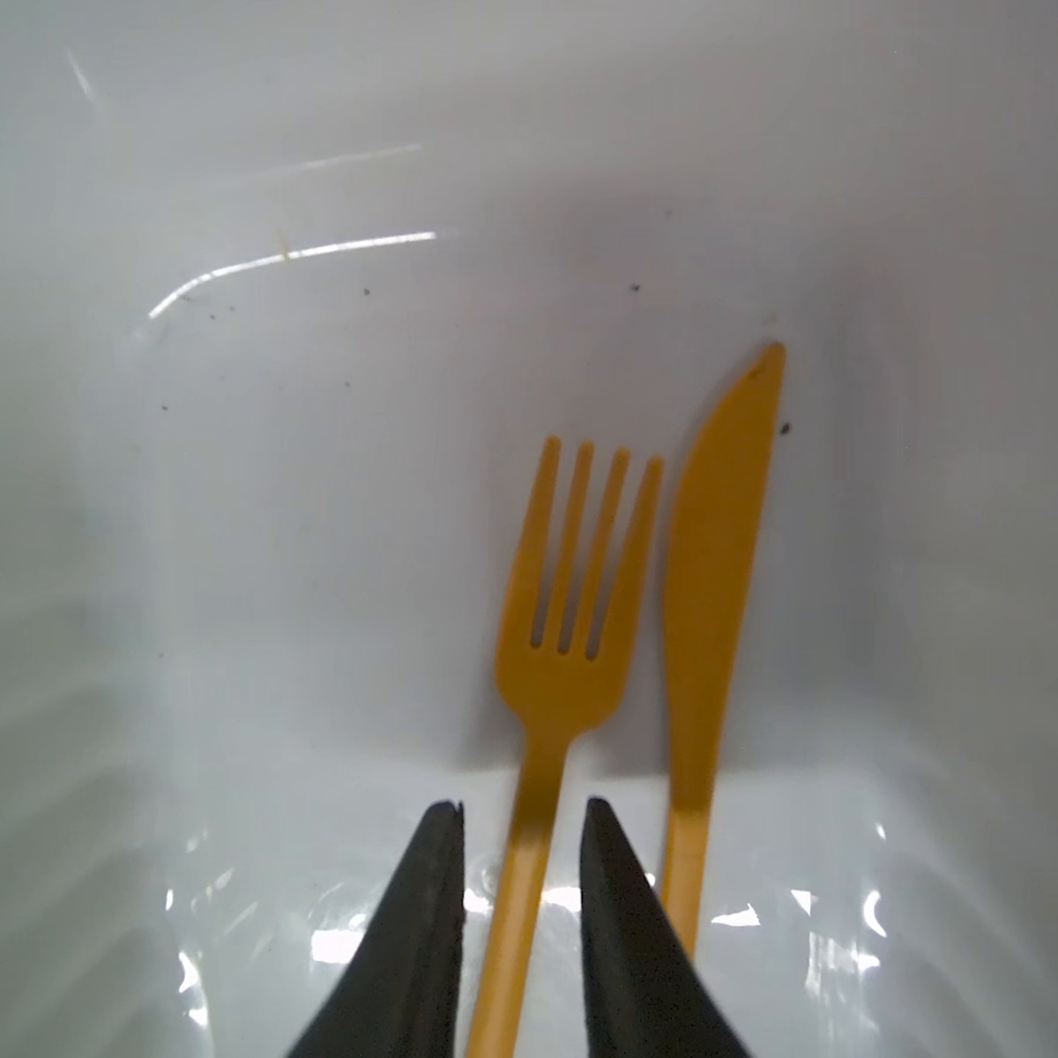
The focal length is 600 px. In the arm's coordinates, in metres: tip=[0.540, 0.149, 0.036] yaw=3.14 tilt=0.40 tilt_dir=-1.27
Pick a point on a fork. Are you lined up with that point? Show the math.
Fork: at (562, 685)
Spot straight below the gripper: (522, 803)
Offset right in the picture ≈ 0.007 m
Offset up in the picture ≈ 0.021 m
Picture right, in the arm's axes = (cos(yaw), sin(yaw)) = (cos(3.14), sin(3.14)) = (-1.000, 0.002)
Picture up, in the arm's axes = (-sin(yaw), cos(yaw)) = (-0.002, -1.000)
Move = offset right × picture right + offset up × picture up = 0.007 × (-1.000, 0.002) + 0.021 × (-0.002, -1.000) = (-0.007, -0.021) m
Goal = tip + move = (0.540, 0.149) + (-0.007, -0.021) = (0.533, 0.128) m
Length of the move = √((-0.007)² + (-0.021)²) = 0.022 m
Lined up (within 0.02 m)? 0.022 ≥ 0.02, so no
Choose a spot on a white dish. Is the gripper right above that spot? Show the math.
White dish: at (109, 512)
Spot straight below the gripper: (522, 803)
Offset right in the picture ≈ -0.071 m
Offset up in the picture ≈ 0.049 m
Picture right, in the arm's axes = (cos(yaw), sin(yaw)) = (cos(3.14), sin(3.14)) = (-1.000, 0.002)
Picture up, in the arm's axes = (-sin(yaw), cos(yaw)) = (-0.002, -1.000)
Move = offset right × picture right + offset up × picture up = -0.071 × (-1.000, 0.002) + 0.049 × (-0.002, -1.000) = (0.071, -0.049) m
Goal = tip + move = (0.540, 0.149) + (0.071, -0.049) = (0.611, 0.100) m
Length of the move = √(0.071² + (-0.049)²) = 0.086 m
Lined up (within 0.02 m)? 0.086 ≥ 0.02, so no
